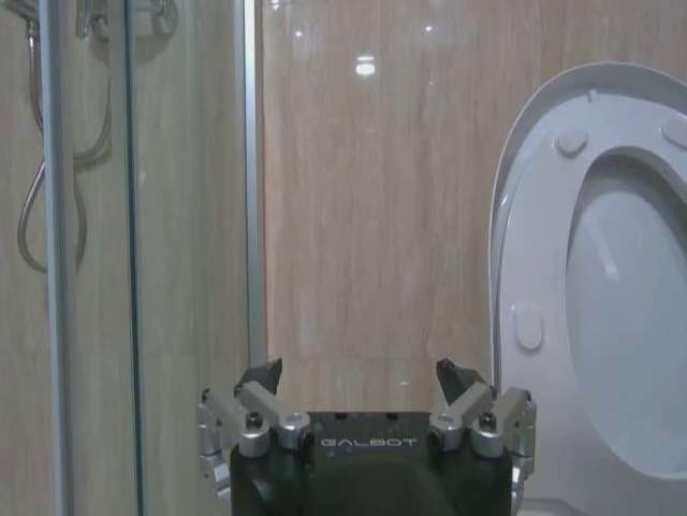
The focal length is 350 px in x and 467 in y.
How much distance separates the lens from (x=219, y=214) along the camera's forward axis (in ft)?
2.197

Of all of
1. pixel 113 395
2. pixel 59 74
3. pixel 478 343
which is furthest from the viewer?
pixel 478 343

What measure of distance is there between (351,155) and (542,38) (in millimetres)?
430

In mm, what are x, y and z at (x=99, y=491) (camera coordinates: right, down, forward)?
(-253, 177, 359)

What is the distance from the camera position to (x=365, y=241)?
0.735 m

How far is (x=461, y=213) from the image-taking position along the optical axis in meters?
0.712

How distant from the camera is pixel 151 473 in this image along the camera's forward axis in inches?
16.57

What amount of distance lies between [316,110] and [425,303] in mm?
390

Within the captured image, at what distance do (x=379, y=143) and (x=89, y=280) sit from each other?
54.9 centimetres

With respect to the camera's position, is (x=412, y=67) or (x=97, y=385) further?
(x=412, y=67)

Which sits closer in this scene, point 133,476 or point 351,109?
point 133,476

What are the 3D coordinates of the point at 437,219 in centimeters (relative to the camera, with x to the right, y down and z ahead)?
(19.3, -6.8, 71.8)

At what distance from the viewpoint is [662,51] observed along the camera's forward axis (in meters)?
0.672

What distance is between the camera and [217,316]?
634mm

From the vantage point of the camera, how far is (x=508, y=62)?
70.8 cm

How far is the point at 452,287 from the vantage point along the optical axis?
711 millimetres

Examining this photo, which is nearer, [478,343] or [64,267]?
[64,267]

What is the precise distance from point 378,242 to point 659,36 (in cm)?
63.1

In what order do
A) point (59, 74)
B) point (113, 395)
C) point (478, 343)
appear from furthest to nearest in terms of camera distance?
point (478, 343) → point (113, 395) → point (59, 74)

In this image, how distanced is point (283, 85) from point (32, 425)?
80.5 centimetres

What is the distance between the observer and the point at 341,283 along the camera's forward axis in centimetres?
73.8

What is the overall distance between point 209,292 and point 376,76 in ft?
1.556

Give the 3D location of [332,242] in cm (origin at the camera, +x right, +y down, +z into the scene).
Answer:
(-2.6, -3.4, 74.4)
